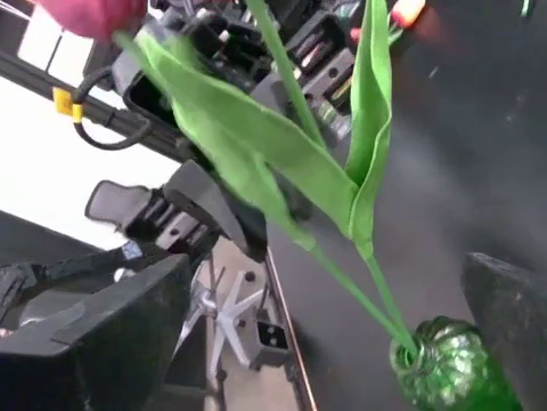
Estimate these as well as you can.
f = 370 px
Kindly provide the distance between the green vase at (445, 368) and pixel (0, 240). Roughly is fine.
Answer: 2.8 m
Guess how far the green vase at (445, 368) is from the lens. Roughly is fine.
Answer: 0.2 m
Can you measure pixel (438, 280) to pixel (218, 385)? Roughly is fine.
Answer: 2.4 m
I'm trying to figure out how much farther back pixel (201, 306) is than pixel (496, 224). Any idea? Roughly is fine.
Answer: 1.8 m
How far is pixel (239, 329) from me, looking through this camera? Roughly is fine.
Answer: 2.4 m
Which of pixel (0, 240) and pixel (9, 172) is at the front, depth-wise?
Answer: Pixel (0, 240)
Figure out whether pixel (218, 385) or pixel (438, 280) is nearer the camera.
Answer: Pixel (438, 280)
